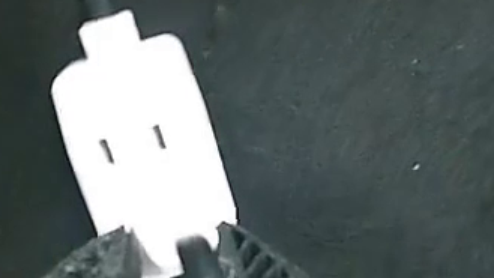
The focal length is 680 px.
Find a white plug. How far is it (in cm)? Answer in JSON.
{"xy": [129, 104], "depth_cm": 13.2}
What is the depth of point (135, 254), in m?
0.129
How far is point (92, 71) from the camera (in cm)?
13.5
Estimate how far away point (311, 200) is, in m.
0.151
